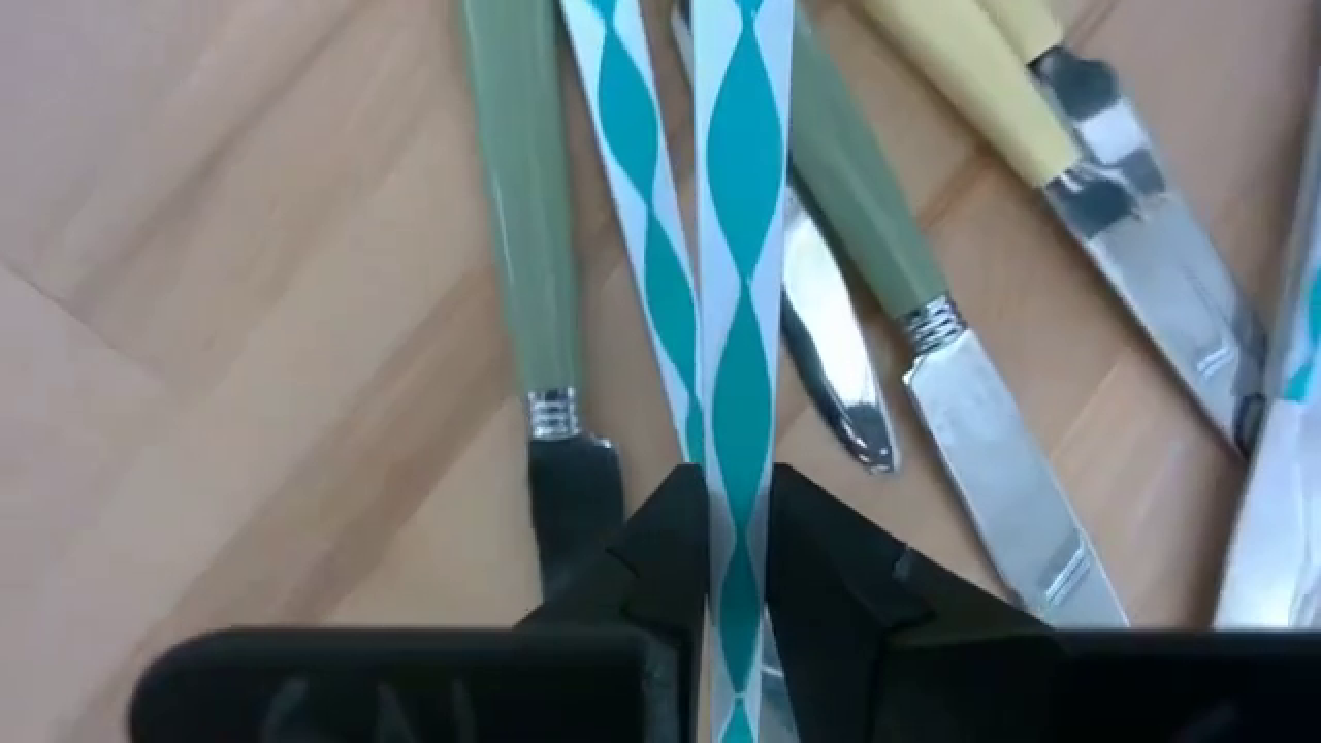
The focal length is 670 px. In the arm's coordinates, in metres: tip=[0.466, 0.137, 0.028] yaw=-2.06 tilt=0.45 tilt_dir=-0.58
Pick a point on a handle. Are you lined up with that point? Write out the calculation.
Handle: pixel (733, 444)
Where the gripper would land: (716, 477)
Offset right in the picture ≈ -0.003 m
Offset up in the picture ≈ 0.008 m
Picture right, in the arm's axes = (cos(yaw), sin(yaw)) = (cos(-2.06), sin(-2.06)) = (-0.470, -0.883)
Picture up, in the arm's axes = (-sin(yaw), cos(yaw)) = (0.883, -0.470)
Move = offset right · picture right + offset up · picture up = -0.003 · (-0.470, -0.883) + 0.008 · (0.883, -0.470) = (0.008, -0.001) m
Target = tip + move = (0.466, 0.137) + (0.008, -0.001) = (0.474, 0.136) m
Length of the move = √(0.008² + (-0.001)²) = 0.008 m
Lined up (within 0.02 m)? 0.008 < 0.02, so yes
